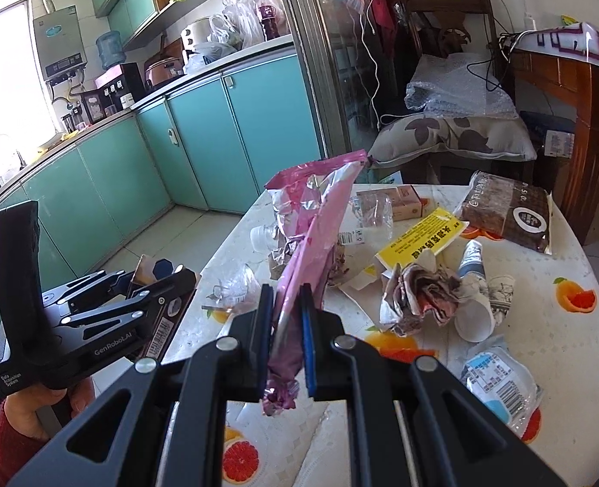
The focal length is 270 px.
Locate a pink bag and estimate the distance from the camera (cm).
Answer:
(313,230), 13.0 cm

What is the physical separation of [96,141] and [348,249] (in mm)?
1536

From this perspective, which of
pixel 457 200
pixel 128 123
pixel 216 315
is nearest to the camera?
pixel 216 315

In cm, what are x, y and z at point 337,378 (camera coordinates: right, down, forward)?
(1.2, 4.0, 7.2)

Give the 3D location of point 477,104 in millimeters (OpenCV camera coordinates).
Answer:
(470, -347, 503)

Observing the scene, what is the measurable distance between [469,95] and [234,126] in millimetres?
843

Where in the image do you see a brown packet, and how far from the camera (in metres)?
[509,212], 0.256 metres

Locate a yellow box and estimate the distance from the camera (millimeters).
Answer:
(422, 235), 243 millimeters

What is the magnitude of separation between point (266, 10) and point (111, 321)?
3.523 ft

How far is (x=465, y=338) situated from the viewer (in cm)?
19.1

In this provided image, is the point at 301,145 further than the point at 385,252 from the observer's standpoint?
Yes

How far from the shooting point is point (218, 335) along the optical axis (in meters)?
0.259

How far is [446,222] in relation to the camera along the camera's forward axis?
24.7cm

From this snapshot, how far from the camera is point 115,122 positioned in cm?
116.2

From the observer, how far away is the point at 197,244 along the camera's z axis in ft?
4.077

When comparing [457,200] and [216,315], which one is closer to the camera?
[216,315]

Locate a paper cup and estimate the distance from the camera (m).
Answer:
[476, 316], 0.174 m

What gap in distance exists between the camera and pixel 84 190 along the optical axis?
1.101 m

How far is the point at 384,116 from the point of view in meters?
0.713

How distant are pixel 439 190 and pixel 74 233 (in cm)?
164.8

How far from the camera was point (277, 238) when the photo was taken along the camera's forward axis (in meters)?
0.283
